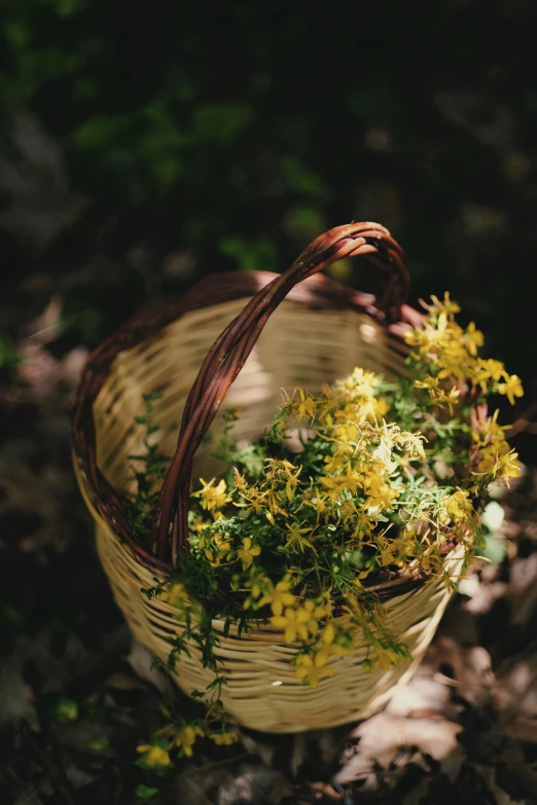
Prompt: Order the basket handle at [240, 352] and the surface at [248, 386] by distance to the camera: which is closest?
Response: the basket handle at [240, 352]

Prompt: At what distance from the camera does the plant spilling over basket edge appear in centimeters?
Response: 60.3 centimeters

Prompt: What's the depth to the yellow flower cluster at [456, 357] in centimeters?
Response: 63.2 centimeters

